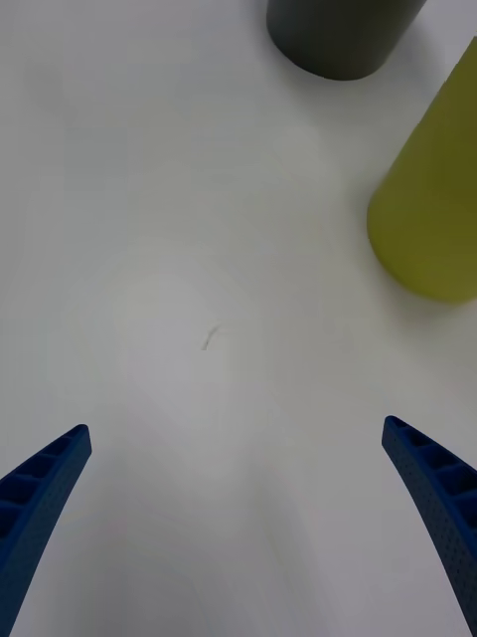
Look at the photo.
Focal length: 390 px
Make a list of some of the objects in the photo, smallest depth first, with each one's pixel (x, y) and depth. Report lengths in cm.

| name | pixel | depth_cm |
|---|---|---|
| yellow-green cup | [422, 217] | 31.3 |
| dark gray cup | [330, 39] | 40.1 |

